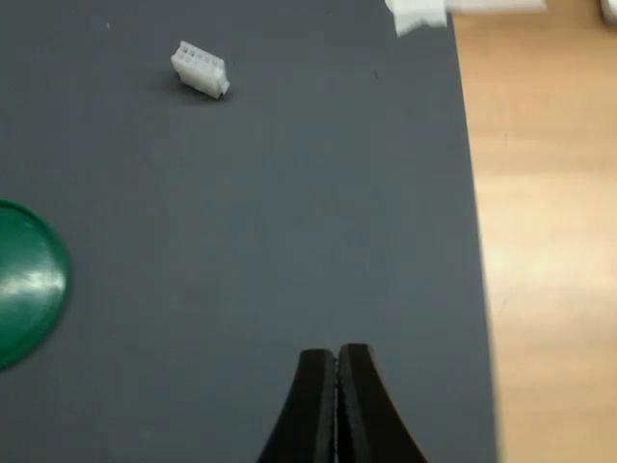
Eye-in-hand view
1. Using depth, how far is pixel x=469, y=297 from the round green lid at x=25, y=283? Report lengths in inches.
8.6 inches
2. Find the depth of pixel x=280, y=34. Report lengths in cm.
33.9 centimetres
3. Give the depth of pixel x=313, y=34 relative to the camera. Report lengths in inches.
13.4 inches
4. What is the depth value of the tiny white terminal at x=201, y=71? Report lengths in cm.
30.5 centimetres
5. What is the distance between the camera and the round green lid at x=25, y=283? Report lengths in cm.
28.3 centimetres
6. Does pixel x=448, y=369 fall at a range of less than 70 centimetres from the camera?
yes
